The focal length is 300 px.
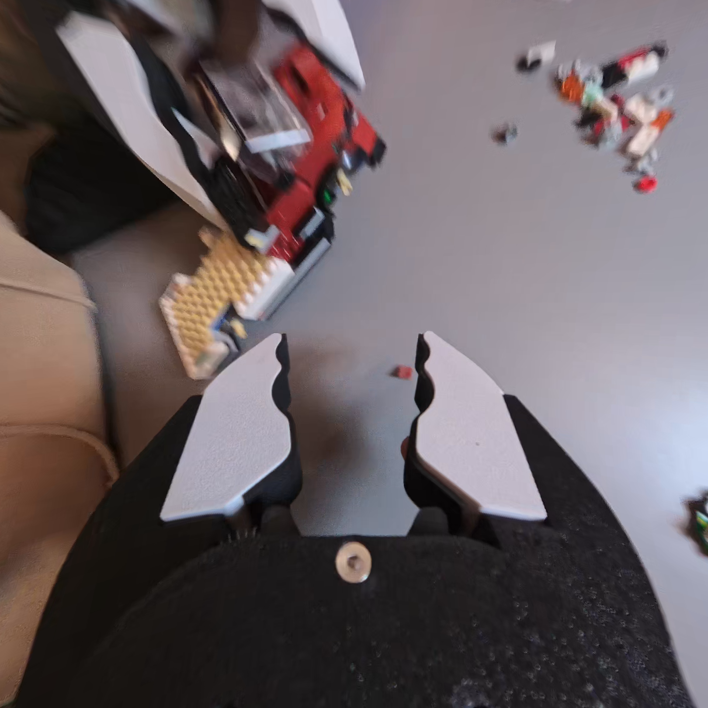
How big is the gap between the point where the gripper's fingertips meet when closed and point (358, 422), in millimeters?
65

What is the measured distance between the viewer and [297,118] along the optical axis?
0.109 meters

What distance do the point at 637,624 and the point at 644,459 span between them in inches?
5.64

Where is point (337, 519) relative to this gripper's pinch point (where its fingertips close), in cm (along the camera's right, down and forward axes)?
(-0.9, 10.6, 3.2)

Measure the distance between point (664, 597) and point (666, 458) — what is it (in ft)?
0.201

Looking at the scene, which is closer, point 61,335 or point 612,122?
point 612,122

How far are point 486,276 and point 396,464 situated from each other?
0.127m

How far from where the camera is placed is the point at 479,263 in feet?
0.611

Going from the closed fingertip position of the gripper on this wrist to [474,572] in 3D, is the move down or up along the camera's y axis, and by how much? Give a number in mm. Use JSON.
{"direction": "down", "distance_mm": 44}

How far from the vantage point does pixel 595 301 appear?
16.7 cm

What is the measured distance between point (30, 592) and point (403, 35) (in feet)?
1.506

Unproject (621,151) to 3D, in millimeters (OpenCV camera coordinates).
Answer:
(161, -122, 179)

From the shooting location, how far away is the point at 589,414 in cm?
15.7

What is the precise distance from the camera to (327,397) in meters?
0.193

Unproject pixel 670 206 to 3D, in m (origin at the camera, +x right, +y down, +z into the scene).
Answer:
(0.178, -0.083, 0.167)

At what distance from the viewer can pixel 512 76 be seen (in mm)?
204

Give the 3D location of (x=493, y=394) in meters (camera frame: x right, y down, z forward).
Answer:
(0.043, 0.012, 0.091)

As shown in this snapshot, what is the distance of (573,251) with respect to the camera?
0.573 feet

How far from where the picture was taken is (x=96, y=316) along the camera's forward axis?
0.838 feet

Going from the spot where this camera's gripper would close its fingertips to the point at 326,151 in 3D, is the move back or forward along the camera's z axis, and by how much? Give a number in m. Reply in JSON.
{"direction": "back", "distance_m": 0.025}

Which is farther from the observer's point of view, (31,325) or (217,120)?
(31,325)

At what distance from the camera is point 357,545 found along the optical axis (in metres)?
0.052

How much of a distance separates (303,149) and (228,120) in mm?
28

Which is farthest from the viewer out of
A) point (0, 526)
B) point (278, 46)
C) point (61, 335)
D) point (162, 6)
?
point (61, 335)

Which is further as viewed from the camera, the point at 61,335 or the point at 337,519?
the point at 61,335

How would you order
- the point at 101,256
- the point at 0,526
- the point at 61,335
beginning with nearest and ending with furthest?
the point at 0,526 < the point at 61,335 < the point at 101,256

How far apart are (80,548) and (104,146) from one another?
0.348 metres
